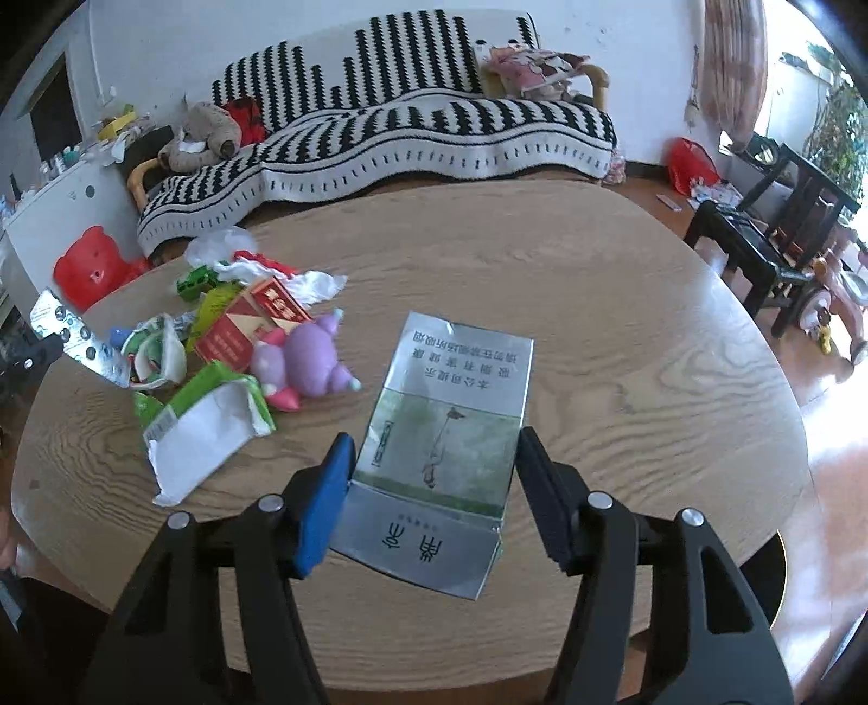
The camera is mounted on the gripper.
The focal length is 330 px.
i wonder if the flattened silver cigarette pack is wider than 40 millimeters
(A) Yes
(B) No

A

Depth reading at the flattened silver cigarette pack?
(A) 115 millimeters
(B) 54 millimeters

A

